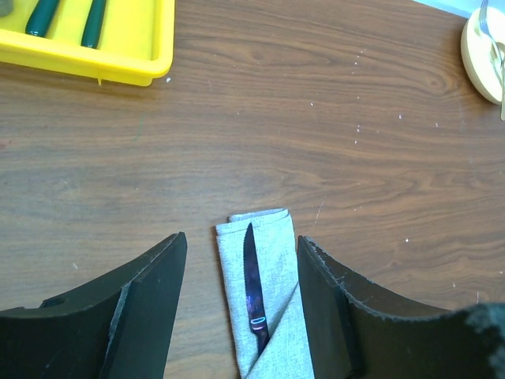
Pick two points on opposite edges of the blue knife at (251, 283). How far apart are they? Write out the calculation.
Physical span: about 12.4 cm
Edge pixels: (245, 237), (262, 352)
Span in pixels = sqrt((262 - 245)^2 + (352 - 237)^2) = 116 px
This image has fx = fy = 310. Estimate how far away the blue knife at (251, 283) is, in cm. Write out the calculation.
Distance = focal length * physical span / span in pixels = 310 * 12.4 / 116 = 33.1 cm
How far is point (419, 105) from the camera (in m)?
0.510
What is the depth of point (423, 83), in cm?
52.4
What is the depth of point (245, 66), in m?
0.387
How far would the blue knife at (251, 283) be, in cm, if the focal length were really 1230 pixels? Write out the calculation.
Distance = focal length * physical span / span in pixels = 1230 * 12.4 / 116 = 131.5 cm
